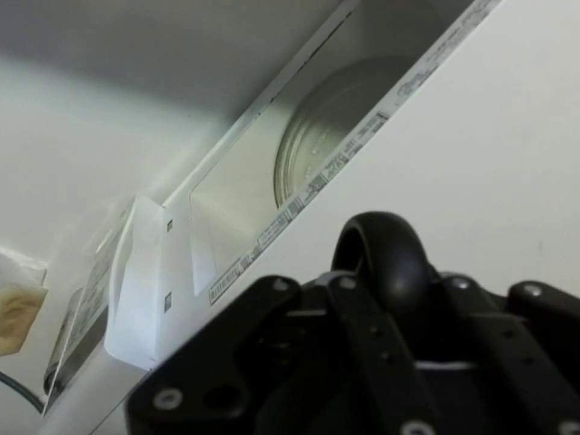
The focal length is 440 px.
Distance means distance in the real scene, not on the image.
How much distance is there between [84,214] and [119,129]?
0.381ft

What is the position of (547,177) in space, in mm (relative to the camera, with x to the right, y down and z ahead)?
(184, -28, 311)

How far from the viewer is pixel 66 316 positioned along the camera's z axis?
572mm

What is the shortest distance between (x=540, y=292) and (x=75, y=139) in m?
0.52

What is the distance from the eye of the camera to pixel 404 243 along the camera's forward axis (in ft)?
0.47

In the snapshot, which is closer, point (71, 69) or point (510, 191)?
point (510, 191)

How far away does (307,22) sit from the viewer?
0.52 m

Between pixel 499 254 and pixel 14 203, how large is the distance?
0.52 m

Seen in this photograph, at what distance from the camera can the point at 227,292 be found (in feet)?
0.95

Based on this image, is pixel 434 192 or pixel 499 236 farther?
pixel 499 236

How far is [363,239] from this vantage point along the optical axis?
0.15m

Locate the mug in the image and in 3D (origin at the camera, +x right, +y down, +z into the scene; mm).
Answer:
(396, 260), at (33, 13, 137)

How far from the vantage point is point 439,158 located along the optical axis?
28.7 centimetres

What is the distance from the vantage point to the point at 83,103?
501 millimetres

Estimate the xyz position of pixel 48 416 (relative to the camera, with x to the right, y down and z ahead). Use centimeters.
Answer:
(-16.7, 13.8, 31.1)

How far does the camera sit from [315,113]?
0.53m

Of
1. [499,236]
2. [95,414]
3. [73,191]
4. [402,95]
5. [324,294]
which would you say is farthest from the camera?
[73,191]

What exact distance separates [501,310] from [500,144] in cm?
20.8
